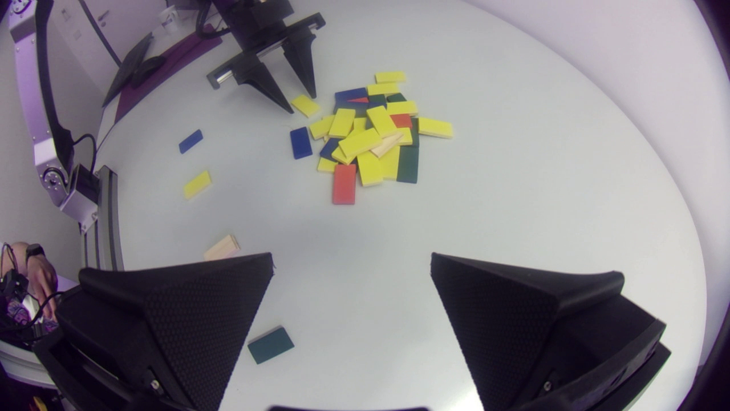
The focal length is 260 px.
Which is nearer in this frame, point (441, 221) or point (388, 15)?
point (441, 221)

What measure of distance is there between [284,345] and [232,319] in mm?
155

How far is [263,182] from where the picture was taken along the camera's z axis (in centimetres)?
28.5

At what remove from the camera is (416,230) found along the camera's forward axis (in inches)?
9.50

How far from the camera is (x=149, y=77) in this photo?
49.0cm

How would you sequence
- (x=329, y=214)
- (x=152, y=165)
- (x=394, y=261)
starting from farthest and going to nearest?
(x=152, y=165)
(x=329, y=214)
(x=394, y=261)

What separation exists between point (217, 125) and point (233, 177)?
0.112 m

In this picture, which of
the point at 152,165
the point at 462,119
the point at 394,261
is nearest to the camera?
the point at 394,261

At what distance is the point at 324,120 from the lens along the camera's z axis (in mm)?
304

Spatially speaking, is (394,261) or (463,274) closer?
(463,274)

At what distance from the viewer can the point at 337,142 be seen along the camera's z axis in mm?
285

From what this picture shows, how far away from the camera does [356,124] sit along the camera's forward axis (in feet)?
0.967

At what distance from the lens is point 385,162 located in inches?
10.74

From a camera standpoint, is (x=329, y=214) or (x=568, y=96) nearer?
(x=329, y=214)

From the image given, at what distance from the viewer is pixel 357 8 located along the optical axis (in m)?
0.485

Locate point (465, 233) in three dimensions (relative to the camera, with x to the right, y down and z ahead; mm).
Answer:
(106, 39, 234)

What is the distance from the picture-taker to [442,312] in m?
0.203

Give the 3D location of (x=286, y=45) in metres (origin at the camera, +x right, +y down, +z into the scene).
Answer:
(-0.085, -0.181, 0.278)

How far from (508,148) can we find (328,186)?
219mm

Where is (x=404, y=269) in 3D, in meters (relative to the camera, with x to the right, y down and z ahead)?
(0.044, 0.069, 0.226)

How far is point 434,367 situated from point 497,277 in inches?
6.80

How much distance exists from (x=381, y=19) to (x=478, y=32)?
0.651 ft

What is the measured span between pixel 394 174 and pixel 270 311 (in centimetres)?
18.3
